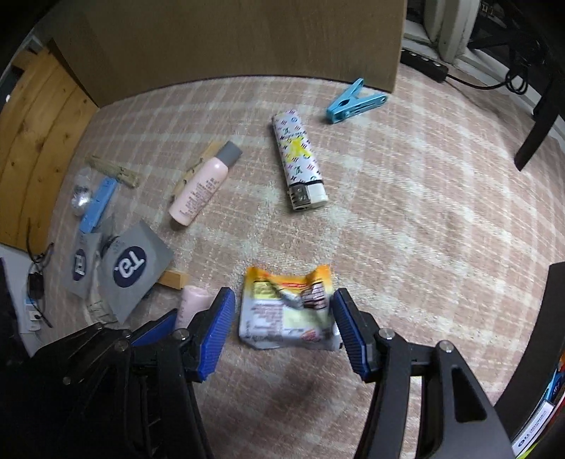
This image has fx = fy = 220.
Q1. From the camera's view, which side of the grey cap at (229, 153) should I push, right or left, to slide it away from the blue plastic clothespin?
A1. Right

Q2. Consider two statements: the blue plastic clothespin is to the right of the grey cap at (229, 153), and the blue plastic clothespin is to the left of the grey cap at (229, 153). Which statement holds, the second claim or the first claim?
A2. The first claim

